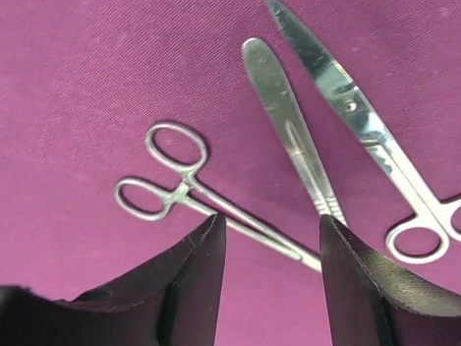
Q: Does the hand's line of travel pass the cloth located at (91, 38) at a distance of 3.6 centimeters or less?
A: No
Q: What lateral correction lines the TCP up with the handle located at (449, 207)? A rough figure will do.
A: 7 centimeters to the right
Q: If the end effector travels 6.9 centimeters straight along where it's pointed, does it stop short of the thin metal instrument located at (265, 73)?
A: No
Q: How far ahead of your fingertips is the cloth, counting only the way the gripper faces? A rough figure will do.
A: 4 centimeters
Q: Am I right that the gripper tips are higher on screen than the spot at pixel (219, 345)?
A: Yes
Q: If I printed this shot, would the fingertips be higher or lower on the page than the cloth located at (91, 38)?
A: Lower
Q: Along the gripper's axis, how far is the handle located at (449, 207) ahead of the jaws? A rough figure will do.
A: 1 centimeter
